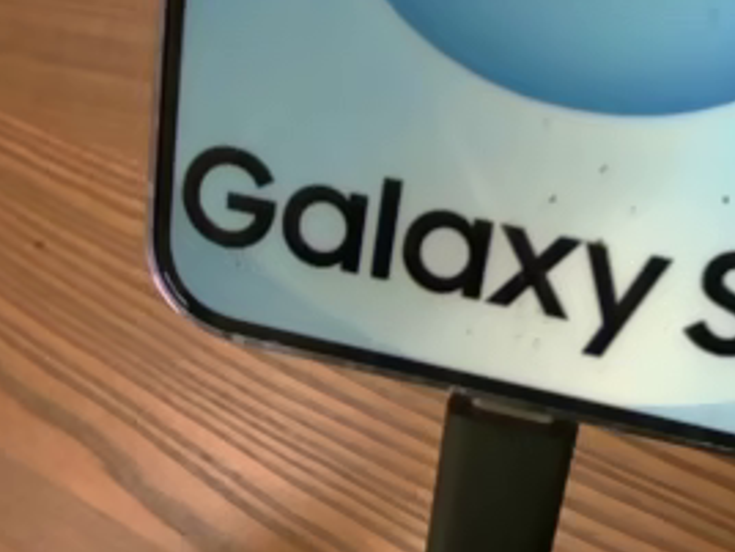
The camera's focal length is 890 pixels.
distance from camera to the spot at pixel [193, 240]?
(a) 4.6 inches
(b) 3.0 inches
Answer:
b
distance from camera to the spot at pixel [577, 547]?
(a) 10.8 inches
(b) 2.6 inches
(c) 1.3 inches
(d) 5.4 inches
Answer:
a
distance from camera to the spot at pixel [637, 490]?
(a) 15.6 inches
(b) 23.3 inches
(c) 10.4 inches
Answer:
c
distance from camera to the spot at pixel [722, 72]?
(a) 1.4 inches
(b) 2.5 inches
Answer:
b
